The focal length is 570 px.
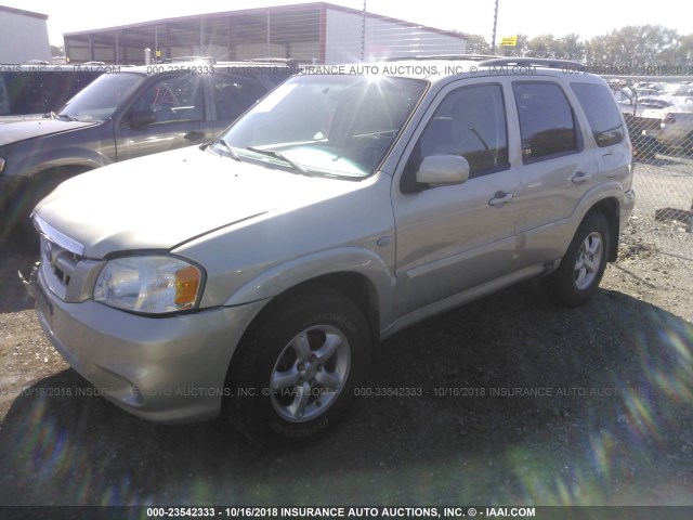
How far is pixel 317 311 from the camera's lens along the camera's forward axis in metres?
2.71

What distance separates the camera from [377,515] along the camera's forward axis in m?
2.53

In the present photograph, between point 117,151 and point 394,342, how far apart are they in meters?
3.67

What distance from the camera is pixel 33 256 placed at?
5.52m

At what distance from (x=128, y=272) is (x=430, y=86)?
201cm

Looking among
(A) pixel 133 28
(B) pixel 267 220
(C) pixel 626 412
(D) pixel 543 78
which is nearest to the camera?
(B) pixel 267 220

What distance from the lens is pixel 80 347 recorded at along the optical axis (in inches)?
99.7

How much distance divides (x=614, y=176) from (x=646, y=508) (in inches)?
112

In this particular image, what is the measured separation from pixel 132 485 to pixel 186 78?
4.99 metres

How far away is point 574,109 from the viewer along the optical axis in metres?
4.38

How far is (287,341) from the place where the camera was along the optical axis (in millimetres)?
2623

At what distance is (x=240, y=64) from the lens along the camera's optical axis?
23.5 ft

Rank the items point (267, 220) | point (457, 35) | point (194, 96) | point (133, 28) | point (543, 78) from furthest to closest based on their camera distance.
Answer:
point (133, 28), point (457, 35), point (194, 96), point (543, 78), point (267, 220)

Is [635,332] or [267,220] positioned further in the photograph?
[635,332]

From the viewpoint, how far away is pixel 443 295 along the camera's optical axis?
11.5ft

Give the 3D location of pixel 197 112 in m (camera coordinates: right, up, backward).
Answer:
(-1.69, 1.68, -6.44)

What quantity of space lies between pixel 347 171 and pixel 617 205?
288cm

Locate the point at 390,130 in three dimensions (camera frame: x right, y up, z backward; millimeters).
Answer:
(250, 737, -3232)

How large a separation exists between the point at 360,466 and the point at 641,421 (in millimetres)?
1729

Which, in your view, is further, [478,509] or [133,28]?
[133,28]

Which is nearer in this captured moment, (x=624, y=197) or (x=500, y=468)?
(x=500, y=468)

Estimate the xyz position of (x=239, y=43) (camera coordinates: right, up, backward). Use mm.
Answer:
(-4434, 8980, -23578)

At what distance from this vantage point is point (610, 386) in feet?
12.0
